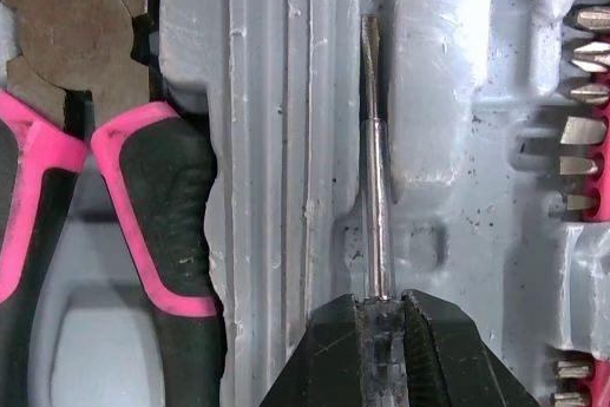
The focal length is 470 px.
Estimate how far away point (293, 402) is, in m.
0.067
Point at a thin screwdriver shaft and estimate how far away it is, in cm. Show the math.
Pixel: (375, 184)
Edge pixels: (368, 15), (380, 298)
Size in pixels = √((380 - 368)² + (298 - 15)²) = 283 px
True size ≈ 6.1 cm
Depth = focal length × true size / size in pixels = 470 × 6.1 / 283 = 10.1 cm
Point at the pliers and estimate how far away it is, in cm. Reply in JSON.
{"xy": [21, 163], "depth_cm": 9.4}
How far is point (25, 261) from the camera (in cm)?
9.9
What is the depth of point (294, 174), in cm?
9.9
